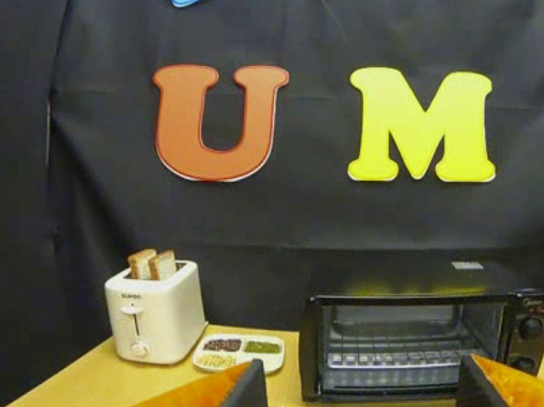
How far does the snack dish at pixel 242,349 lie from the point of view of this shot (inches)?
28.6in.

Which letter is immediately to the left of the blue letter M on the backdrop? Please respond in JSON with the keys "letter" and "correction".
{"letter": "U", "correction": "The letter M is yellow, not blue."}

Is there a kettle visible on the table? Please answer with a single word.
No

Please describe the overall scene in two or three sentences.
A white toaster holding two slices of bread, a divided white dish with small food-like pieces, and a black toaster oven stand on a light wooden surface. Behind them hangs a dark backdrop bearing a reddish-orange letter U and a yellow letter M. Orange and black gripper fingers are visible along the bottom edge.

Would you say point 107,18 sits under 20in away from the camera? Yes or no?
No.

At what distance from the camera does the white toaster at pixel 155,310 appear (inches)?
25.4in.

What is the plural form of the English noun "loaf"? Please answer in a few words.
The plural is "loaves".

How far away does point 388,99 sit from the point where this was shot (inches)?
36.2in.

